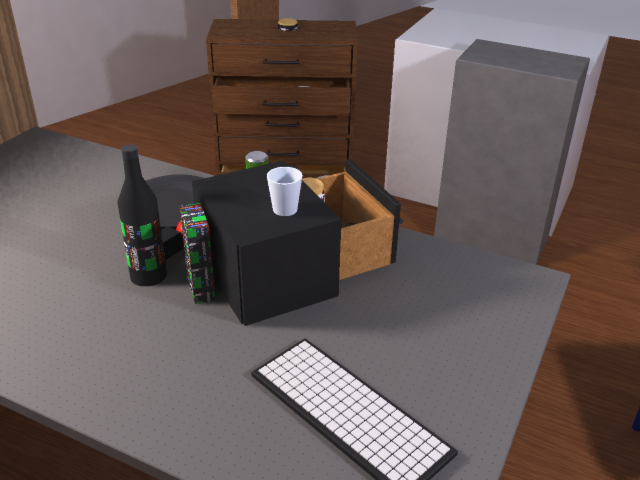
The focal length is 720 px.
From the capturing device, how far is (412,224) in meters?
3.21

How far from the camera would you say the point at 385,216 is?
1474 mm

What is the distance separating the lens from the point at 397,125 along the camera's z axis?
320.6 centimetres

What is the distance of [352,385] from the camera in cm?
125.4

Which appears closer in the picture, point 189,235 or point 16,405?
point 16,405

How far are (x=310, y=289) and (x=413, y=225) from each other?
6.011 ft

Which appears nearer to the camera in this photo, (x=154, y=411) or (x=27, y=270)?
(x=154, y=411)

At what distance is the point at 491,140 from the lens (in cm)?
273.5

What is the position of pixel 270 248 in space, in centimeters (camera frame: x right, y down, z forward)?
(-9.1, 1.6, 133.0)

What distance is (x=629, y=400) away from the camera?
93.28 inches

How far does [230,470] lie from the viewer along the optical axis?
1.12 metres

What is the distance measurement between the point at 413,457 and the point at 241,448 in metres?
0.27

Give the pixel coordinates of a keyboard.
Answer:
(354, 415)

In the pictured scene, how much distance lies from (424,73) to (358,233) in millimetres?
1747

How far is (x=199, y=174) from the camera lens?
188.5cm

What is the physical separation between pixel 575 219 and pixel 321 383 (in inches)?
92.06

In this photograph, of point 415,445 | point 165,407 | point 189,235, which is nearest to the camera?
point 415,445

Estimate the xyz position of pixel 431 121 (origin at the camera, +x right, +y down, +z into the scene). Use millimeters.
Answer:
(480, -510, 3120)

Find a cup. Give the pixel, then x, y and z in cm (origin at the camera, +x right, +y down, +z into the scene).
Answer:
(284, 189), at (-6.6, -9.3, 133.8)
